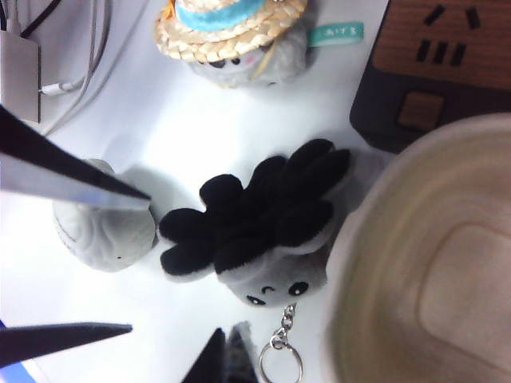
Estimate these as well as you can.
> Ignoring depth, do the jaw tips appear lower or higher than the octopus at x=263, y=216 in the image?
Lower
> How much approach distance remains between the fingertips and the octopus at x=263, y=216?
0.062 metres
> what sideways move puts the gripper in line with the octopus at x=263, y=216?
Right 0.009 metres
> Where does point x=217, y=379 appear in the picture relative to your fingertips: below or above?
Below
